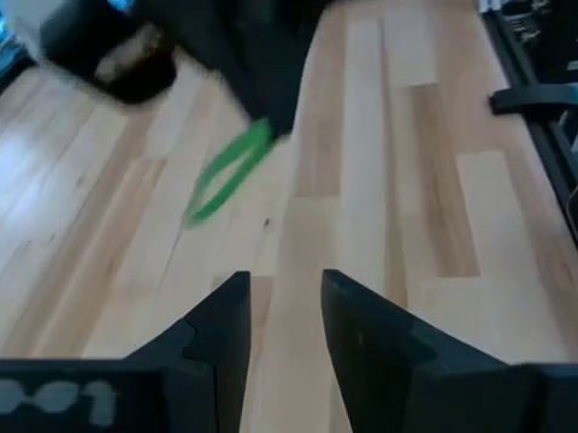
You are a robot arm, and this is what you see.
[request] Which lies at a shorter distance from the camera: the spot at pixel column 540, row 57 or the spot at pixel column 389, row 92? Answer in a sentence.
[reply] The spot at pixel column 389, row 92 is nearer.
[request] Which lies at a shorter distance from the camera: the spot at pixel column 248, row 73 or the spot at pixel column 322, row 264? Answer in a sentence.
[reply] The spot at pixel column 248, row 73 is nearer.
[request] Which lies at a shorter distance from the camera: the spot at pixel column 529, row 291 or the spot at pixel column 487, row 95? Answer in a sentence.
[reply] The spot at pixel column 529, row 291 is nearer.
